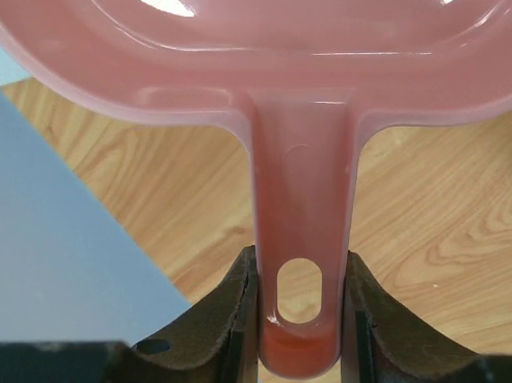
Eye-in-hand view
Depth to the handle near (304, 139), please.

0.106 m or so.

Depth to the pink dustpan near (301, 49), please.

0.114 m or so.

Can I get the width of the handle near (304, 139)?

Something like 0.023 m.

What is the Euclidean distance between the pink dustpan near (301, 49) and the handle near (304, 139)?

I'd say 0.026 m.

